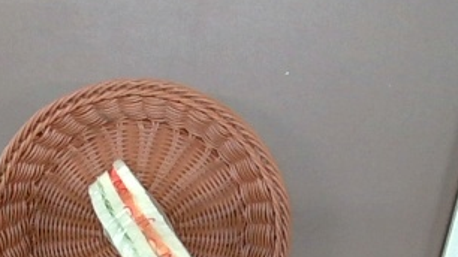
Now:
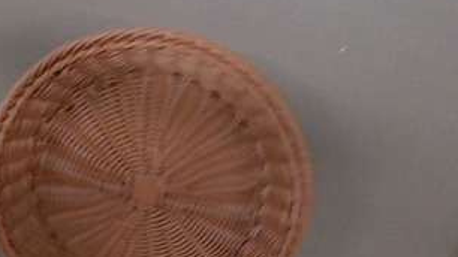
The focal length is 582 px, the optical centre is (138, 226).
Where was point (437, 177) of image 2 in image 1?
[397, 169]
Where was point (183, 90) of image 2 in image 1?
[154, 133]
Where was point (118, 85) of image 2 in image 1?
[96, 139]
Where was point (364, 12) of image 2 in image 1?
[298, 38]
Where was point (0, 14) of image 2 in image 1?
out of view
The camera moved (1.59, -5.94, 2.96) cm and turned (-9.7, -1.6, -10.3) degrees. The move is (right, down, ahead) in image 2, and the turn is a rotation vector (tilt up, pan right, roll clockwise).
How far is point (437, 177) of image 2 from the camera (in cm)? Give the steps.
In image 1: (397, 169)
Lens distortion: small
Without the rotation = (397, 169) rotated by (9.7, 1.6, 10.3) degrees = (439, 117)
Shift in y = 117 - 177 = -60 px
Pixels from centre = 117 - 226 = -109 px
Depth = (focal length × move down - pixels from centre × move ahead) / shift = (582 × (-5.94) - (-109) × 2.96) / (-60) = (-3457.08 - (-322.64)) / (-60) = -3134.44 / (-60) = 52.2 cm
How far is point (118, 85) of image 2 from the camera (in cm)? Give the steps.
In image 1: (96, 139)
Lens distortion: small
Without the rotation = (96, 139) rotated by (9.7, 1.6, 10.3) degrees = (137, 30)
Shift in y = 30 - 85 = -55 px
Pixels from centre = 30 - 226 = -196 px
Depth = (focal length × move down - pixels from centre × move ahead) / shift = (582 × (-5.94) - (-196) × 2.96) / (-55) = (-3457.08 - (-580.16)) / (-55) = -2876.92 / (-55) = 52.3 cm
